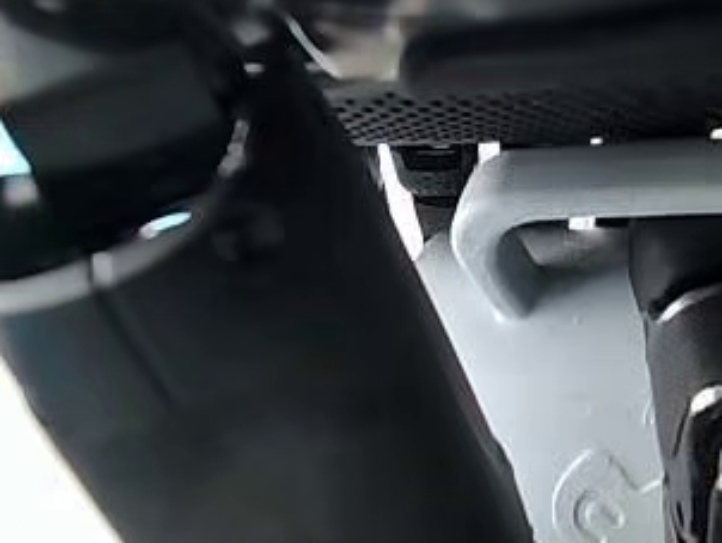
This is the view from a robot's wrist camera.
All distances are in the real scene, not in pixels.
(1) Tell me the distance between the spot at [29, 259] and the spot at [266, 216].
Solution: 0.017 m
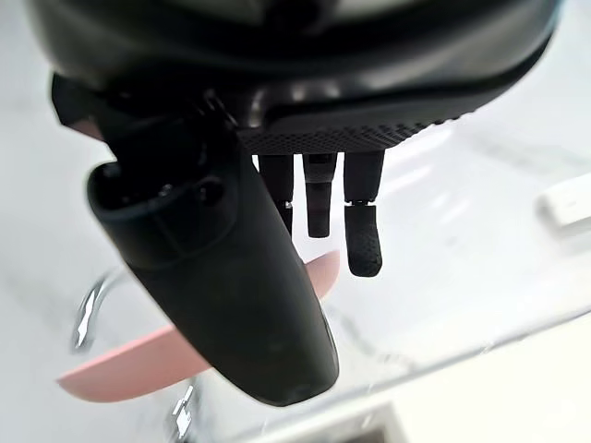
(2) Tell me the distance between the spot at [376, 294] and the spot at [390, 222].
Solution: 0.145 m
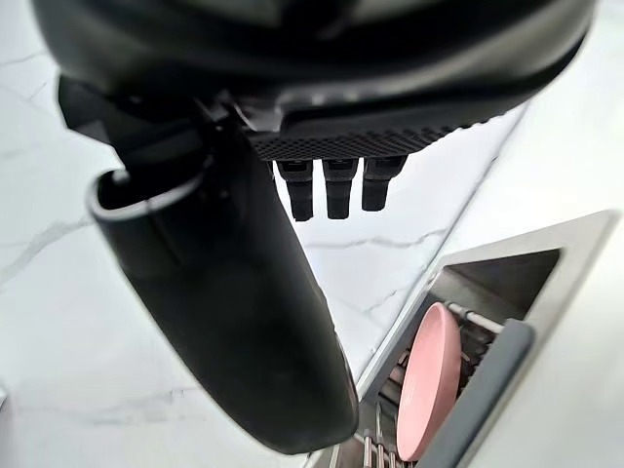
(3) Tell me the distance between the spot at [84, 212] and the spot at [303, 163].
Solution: 0.726 m
